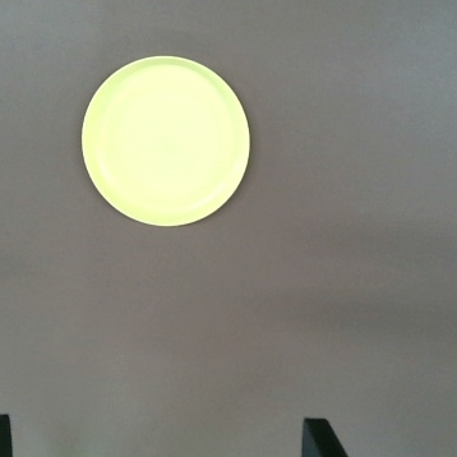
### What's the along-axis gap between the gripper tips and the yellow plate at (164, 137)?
Around 16.4 in forward.

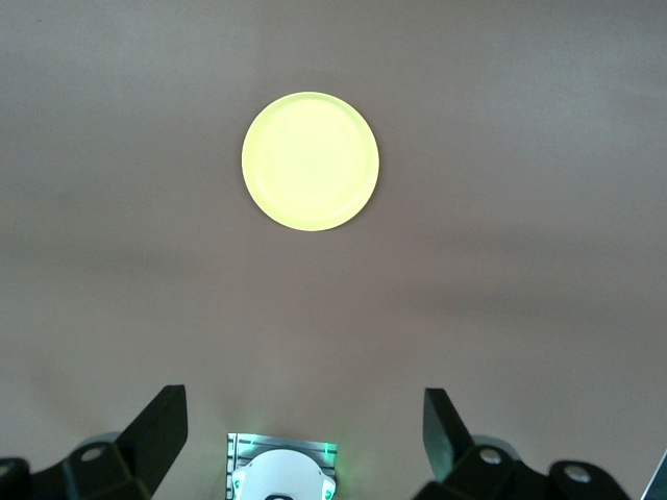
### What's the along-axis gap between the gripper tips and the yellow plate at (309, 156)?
Around 16.3 in forward.

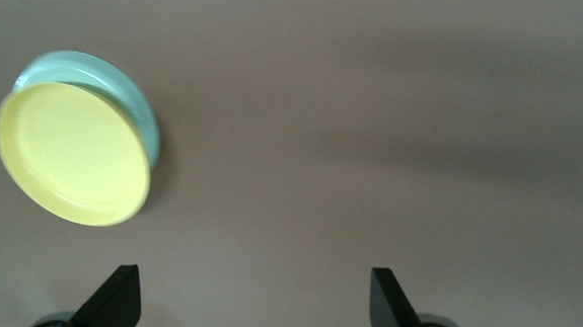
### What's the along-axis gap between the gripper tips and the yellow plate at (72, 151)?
Around 11.5 in forward.

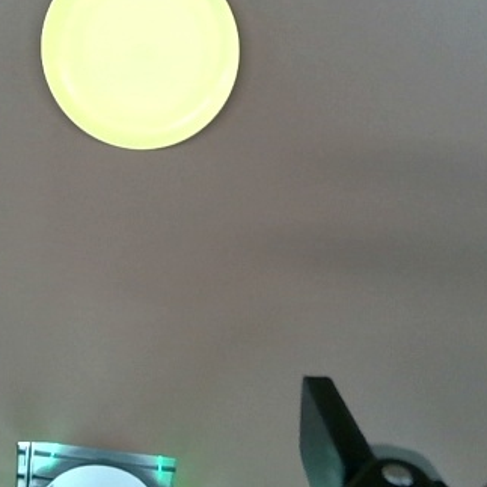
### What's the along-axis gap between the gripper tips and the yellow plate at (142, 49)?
Around 16.4 in forward.

